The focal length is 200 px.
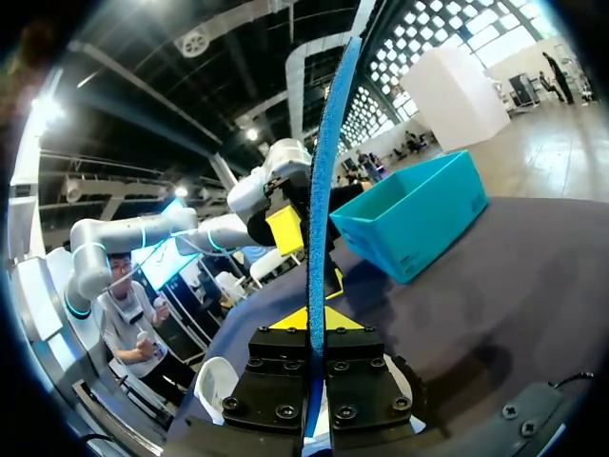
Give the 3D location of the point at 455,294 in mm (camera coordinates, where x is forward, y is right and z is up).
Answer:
(234, 201, -89)

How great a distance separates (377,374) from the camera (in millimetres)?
60

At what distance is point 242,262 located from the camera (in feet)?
15.638

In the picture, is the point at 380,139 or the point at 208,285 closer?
the point at 208,285

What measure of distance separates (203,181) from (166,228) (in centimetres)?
713.4

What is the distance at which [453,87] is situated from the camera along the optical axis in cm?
310.6

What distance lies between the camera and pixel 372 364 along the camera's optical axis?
6.4 cm

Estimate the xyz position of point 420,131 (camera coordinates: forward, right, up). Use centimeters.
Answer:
(588.4, 368.8, 369.7)

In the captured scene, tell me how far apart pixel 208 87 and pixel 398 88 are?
5956 millimetres

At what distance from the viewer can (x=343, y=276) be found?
0.532 metres

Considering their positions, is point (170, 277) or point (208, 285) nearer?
point (170, 277)

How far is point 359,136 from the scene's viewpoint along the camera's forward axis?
7349mm

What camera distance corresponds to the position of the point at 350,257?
0.624m

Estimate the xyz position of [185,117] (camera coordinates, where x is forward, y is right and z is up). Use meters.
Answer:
(3.809, -3.559, 3.121)

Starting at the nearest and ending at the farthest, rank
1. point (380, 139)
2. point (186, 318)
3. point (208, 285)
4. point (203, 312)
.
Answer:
point (186, 318), point (203, 312), point (208, 285), point (380, 139)

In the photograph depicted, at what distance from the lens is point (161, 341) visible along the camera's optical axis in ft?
6.709

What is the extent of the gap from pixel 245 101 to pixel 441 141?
6042mm

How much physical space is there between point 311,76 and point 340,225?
7.000 meters

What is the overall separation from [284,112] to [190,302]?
6.611 meters

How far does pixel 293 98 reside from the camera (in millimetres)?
5453

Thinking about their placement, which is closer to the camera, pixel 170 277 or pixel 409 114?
pixel 170 277

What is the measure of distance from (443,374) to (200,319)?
3.216 m

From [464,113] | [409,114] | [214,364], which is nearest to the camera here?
[214,364]
